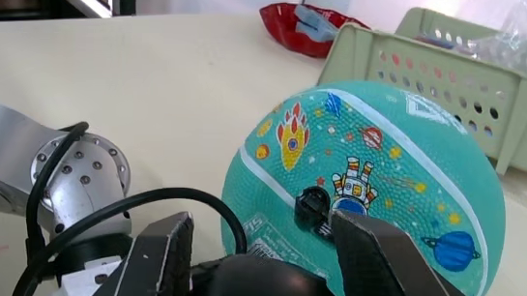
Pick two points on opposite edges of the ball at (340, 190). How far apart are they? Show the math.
True size ≈ 15.9 cm
Opposite edges: (223, 190), (502, 192)
Size in the image = √((502 - 223)² + (192 - 190)²) = 279 px
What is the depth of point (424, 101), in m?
0.212
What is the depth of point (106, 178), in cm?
22.7
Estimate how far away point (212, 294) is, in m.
0.076
